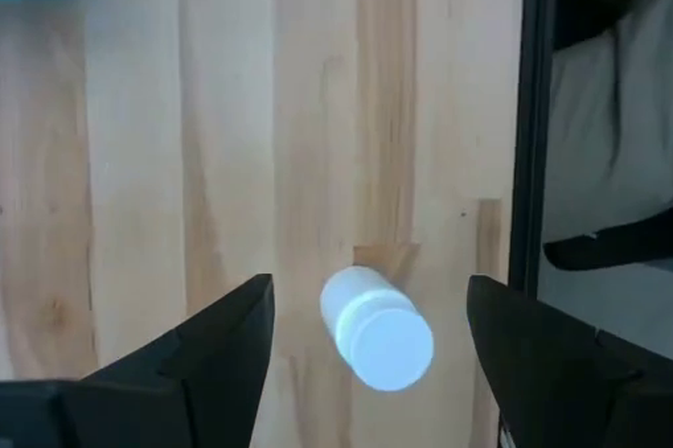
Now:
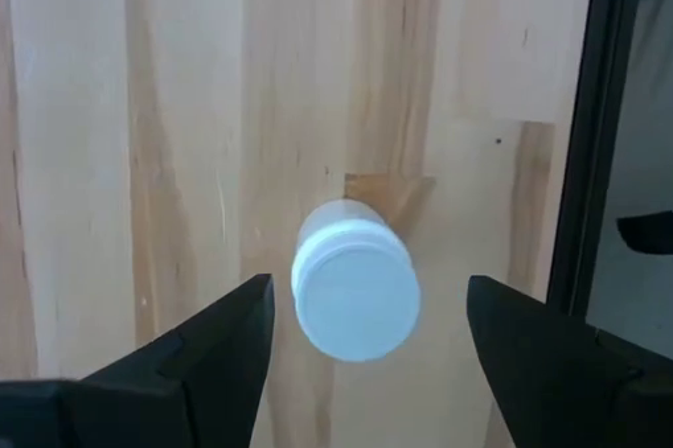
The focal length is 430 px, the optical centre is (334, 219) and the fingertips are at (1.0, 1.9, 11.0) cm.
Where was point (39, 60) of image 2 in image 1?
[110, 174]
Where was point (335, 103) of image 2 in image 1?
[344, 194]
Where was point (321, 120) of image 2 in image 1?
[335, 208]
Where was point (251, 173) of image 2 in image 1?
[283, 251]
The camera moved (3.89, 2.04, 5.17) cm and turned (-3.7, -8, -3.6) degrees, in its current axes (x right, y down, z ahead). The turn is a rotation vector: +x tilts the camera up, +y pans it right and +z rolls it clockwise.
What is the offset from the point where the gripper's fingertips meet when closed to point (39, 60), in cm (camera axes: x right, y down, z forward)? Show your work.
Same point in image 1: (110, 174)
Lens distortion: small
Corrected for the turn = (110, 174) rotated by (3.7, 8, 3.6) degrees = (184, 138)
Parallax in x = 184 - 39 = 145 px
Pixels from centre = 184 - 334 = -150 px
Depth = (focal length * move right - pixels from centre * move ahead) / parallax = (430 * 3.89 - (-150) * 5.17) / 145 = (1672.7 - (-775.5)) / 145 = 2448.2 / 145 = 16.9 cm
Right of the camera: about -11.8 cm
Down from the camera: about -6.4 cm
From the fingertips = (right, down, depth) - fingertips = (-11.8, -6.4, 16.9) - (1.0, 1.9, 11.0) = (-12.8, -8.3, 5.9) cm
Between the fingers? no
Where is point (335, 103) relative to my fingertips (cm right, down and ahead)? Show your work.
Same point in image 1: (344, 194)
Lens distortion: small
Corrected for the turn = (344, 194) rotated by (3.7, 8, 3.6) degrees = (407, 168)
Parallax in x = 407 - 335 = 72 px
Pixels from centre = 407 - 334 = 73 px
Depth = (focal length * move right - pixels from centre * move ahead) / parallax = (430 * 3.89 - 73 * 5.17) / 72 = (1672.7 - 377.41) / 72 = 1295.29 / 72 = 18.0 cm
Right of the camera = (x - centre x) * depth / focal length = (335 - 334) * 18.0 / 430 = 0.0 cm
Down from the camera = (y - centre y) * depth / focal length = (103 - 219) * 18.0 / 430 = -4.9 cm
From the fingertips = (right, down, depth) - fingertips = (0.0, -4.9, 18.0) - (1.0, 1.9, 11.0) = (-1.0, -6.8, 7.0) cm
Between the fingers? no
